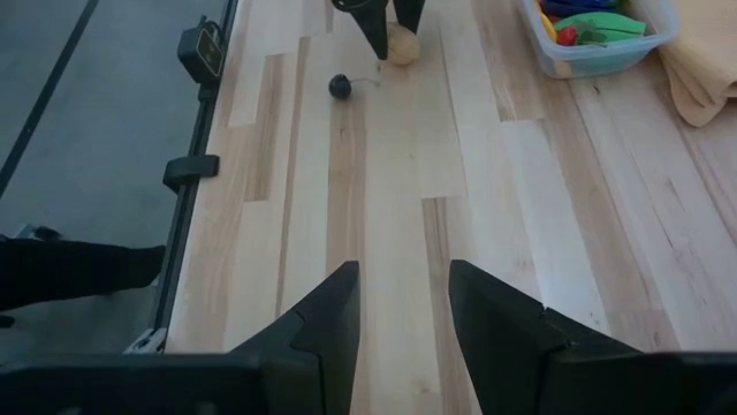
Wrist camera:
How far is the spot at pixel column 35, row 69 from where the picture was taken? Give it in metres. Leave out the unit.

1.994

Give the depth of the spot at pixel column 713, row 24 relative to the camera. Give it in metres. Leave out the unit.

0.354

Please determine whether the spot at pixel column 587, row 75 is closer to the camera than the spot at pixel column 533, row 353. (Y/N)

N.

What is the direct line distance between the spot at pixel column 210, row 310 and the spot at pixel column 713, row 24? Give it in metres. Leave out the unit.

0.540

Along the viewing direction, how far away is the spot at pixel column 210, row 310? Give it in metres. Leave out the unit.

0.334

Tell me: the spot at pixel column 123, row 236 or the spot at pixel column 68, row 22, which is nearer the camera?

spot at pixel column 123, row 236

